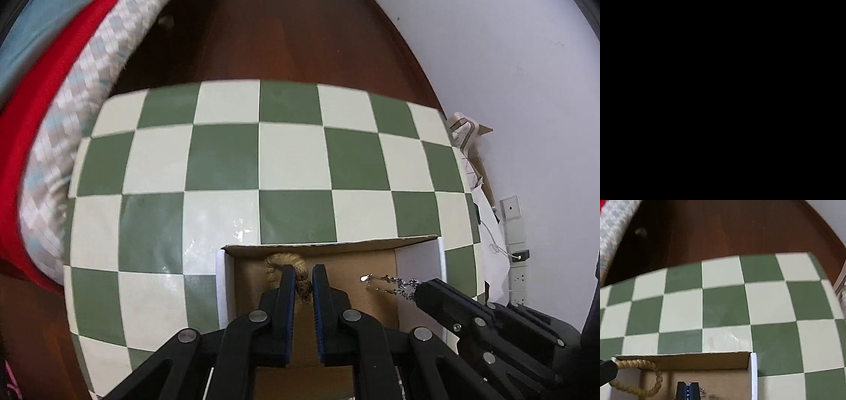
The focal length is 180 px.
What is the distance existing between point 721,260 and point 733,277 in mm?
52

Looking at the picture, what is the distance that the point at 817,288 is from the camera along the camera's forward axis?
0.974 ft

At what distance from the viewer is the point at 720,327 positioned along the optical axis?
27.6cm

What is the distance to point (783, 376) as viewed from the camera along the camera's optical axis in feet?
0.73

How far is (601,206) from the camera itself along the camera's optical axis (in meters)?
0.72

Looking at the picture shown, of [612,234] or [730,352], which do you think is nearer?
[730,352]

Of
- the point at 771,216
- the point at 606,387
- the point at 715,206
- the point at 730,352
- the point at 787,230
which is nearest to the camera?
the point at 730,352

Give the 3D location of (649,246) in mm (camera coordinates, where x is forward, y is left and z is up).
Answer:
(1199, 514, 423)

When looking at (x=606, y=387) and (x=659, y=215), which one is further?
(x=659, y=215)

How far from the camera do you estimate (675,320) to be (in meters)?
0.29

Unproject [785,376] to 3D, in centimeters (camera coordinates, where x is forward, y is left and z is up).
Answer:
(22.2, -9.4, -10.1)

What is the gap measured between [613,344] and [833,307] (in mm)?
416

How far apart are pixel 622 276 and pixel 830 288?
1.18 m

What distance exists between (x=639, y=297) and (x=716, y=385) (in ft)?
0.77

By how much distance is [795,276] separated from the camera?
12.41 inches

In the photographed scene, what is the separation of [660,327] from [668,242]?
104.0cm

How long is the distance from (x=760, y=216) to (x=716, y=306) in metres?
1.18

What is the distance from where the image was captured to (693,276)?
0.34 metres

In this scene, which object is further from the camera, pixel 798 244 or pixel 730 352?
pixel 798 244

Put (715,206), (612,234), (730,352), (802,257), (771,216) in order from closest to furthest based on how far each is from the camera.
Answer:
(730,352), (802,257), (612,234), (771,216), (715,206)

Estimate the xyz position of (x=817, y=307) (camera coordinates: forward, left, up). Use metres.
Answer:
(0.276, -0.164, -0.003)

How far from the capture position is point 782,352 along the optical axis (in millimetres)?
243

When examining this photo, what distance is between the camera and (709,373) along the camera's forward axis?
235 mm
